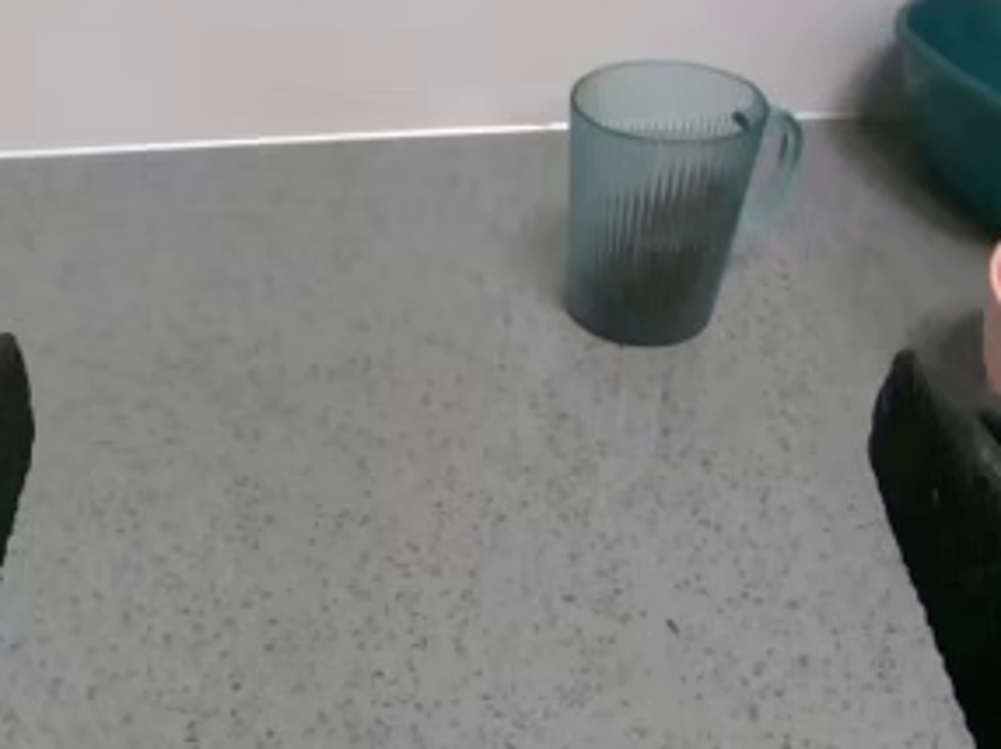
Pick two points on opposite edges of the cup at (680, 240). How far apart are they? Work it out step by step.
Real size ≈ 12.6 cm
Endpoints: (677, 339), (688, 63)
Size in the image = √((688 − 677)² + (339 − 63)²) = 276 px
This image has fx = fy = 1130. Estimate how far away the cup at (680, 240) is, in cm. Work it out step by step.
Depth = focal length × real size / size in the image = 1130 × 12.6 / 276 = 51.6 cm
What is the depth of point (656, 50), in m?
0.676
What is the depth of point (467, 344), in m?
0.537
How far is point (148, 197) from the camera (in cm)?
66.0
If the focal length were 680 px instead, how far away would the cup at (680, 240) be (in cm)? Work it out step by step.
Depth = focal length × real size / size in the image = 680 × 12.6 / 276 = 31.0 cm
